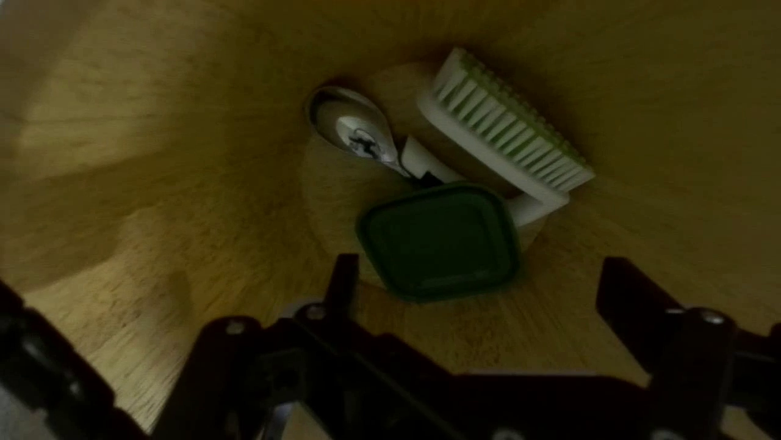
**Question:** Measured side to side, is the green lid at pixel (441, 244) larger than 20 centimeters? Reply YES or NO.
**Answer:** NO

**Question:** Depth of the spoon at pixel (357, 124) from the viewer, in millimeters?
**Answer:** 236

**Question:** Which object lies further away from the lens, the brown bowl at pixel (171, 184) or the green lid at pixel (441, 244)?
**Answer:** green lid

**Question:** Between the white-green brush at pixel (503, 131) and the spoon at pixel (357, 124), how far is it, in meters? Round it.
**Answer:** 0.08

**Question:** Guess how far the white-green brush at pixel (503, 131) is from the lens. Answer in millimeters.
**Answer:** 225

